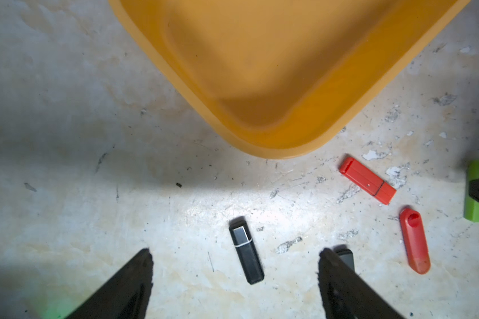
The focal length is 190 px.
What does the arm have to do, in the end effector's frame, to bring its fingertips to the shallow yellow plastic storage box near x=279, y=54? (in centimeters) 3 cm right; 8 cm up; 12 cm forward.
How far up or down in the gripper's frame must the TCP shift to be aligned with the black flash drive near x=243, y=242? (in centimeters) 6 cm down.
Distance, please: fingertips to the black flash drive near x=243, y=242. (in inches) 3 in.
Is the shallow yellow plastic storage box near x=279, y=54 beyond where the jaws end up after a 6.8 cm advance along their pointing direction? Yes.
